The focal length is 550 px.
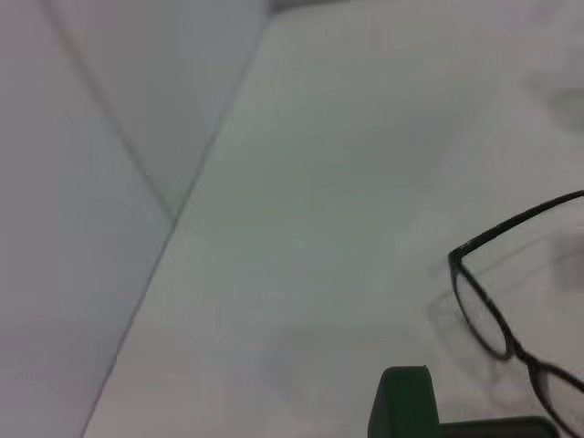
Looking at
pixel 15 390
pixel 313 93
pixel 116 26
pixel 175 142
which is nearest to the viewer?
pixel 15 390

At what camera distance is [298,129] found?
1.869ft

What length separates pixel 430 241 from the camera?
0.424 meters

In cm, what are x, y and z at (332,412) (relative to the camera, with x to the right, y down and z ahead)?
(3.0, 12.5, 36.4)

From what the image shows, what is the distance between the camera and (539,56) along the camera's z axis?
0.523 meters

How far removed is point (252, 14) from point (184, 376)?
42.1cm

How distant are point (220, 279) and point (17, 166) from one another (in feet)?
0.622

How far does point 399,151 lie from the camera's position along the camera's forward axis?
498 millimetres

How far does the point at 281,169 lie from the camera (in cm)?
53.4

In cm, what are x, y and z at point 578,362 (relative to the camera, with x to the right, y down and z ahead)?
(17.2, 8.3, 32.9)

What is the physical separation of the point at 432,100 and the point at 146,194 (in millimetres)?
278

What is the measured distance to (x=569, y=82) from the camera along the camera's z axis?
1.598 ft

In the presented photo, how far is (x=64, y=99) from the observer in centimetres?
35.8

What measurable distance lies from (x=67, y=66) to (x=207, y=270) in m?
0.197

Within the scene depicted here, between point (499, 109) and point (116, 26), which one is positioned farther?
point (499, 109)

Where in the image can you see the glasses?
[483, 309]

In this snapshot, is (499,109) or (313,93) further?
(313,93)

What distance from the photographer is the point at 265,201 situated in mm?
511

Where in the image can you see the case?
(406,401)
